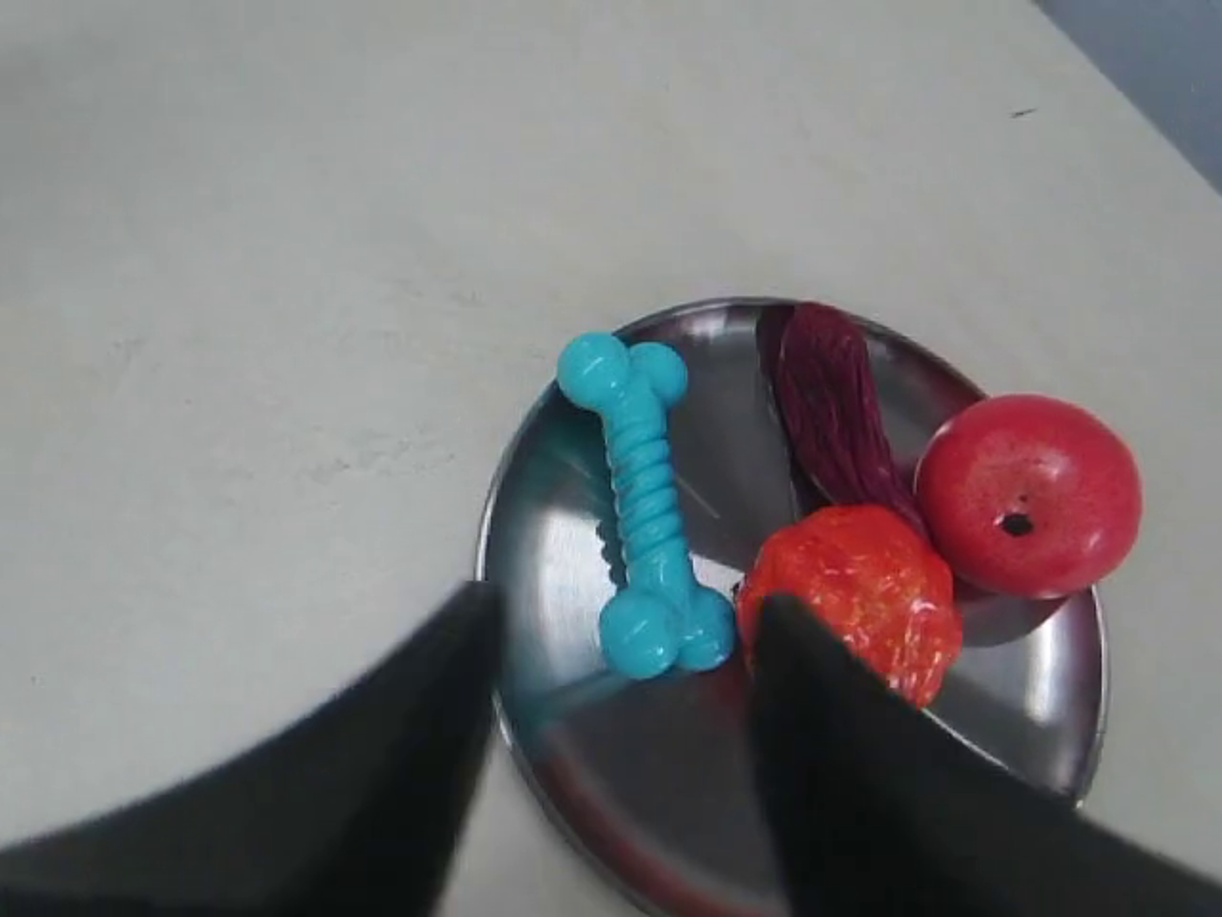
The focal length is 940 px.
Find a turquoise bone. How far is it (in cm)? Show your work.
Pixel: (642, 505)
Opposite edges: (620, 339), (673, 668)
Apparent span = √((673 − 620)² + (668 − 339)²) = 333 px
True span ≈ 12.7 cm
Distance = focal length × true span / apparent span = 940 × 12.7 / 333 = 35.8 cm
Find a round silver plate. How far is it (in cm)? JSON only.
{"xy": [573, 574], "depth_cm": 37.1}
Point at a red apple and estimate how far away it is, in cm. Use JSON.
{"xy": [1028, 493], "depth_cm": 35.7}
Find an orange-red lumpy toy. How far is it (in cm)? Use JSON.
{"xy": [860, 593], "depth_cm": 33.2}
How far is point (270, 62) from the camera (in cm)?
43.9
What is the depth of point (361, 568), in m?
0.35
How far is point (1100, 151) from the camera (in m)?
0.56
